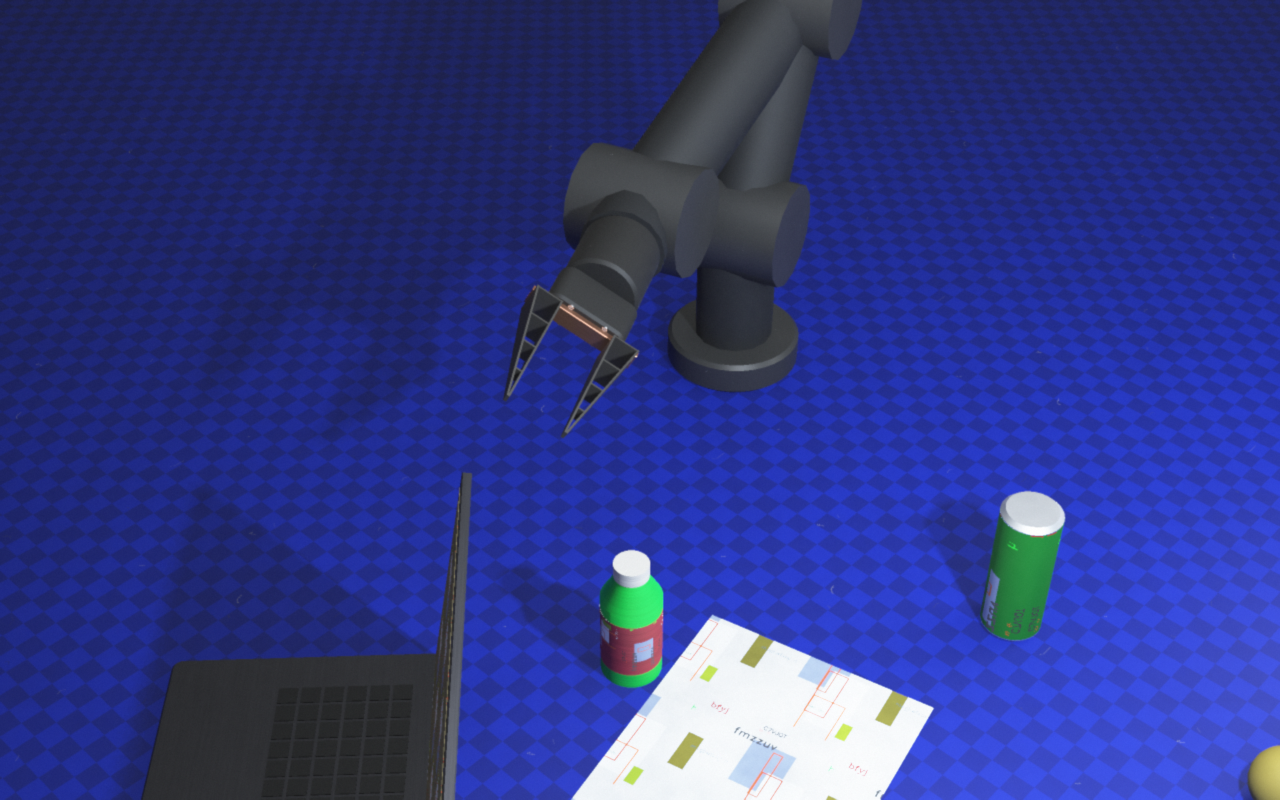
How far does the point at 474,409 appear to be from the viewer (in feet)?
5.522

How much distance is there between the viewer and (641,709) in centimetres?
137.2

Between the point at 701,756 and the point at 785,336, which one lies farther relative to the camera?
the point at 785,336

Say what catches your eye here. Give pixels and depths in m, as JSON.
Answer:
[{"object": "bottle", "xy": [631, 622], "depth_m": 1.342}]

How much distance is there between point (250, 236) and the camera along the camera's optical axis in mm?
1934

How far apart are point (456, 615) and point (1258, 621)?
739mm

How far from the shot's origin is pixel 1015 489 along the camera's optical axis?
5.221ft

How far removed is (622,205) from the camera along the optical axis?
1.482 m

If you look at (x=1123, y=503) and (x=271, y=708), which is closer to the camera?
(x=271, y=708)

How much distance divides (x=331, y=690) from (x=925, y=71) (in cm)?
130.9

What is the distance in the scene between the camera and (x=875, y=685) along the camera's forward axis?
1.394 metres

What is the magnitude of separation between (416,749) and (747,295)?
23.25 inches

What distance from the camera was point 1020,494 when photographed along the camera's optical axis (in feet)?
4.542

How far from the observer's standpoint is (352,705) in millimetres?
1357

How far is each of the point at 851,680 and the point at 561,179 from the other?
86.5 cm

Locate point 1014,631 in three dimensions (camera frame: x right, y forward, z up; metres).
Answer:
(0.324, 1.423, -0.200)

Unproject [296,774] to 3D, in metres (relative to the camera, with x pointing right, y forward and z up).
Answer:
(-0.272, 1.302, -0.296)

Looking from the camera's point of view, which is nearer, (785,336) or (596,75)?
(785,336)
